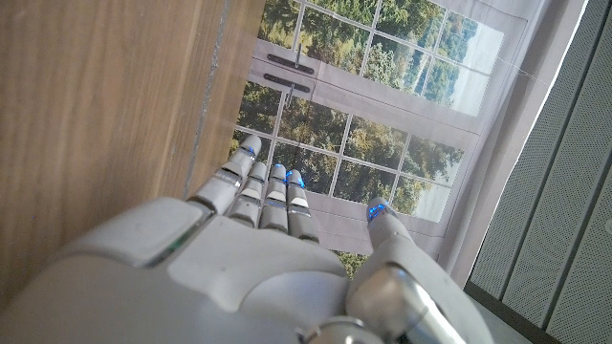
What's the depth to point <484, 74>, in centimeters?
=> roughly 64.9 centimeters
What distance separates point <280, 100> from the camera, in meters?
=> roughly 0.579 meters
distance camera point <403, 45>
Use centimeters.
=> roughly 60.5 centimeters
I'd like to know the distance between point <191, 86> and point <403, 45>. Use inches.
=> roughly 23.2 inches
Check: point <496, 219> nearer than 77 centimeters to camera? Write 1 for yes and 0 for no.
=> 0
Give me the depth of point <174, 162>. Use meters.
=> roughly 0.263 meters
